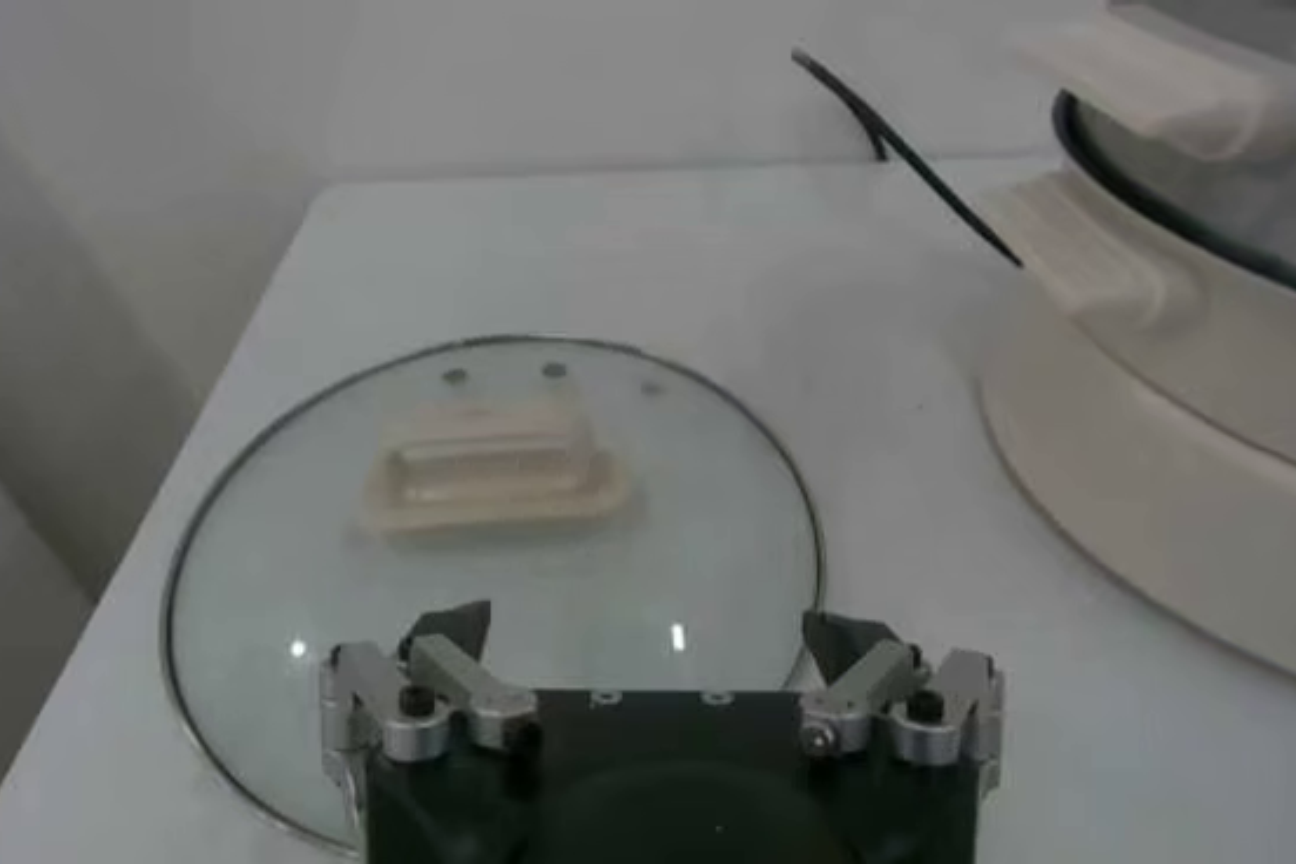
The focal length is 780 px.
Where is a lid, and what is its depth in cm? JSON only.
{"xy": [538, 475], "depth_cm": 32.2}
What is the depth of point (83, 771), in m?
0.279
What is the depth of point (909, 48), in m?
0.577
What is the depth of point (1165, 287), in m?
0.253
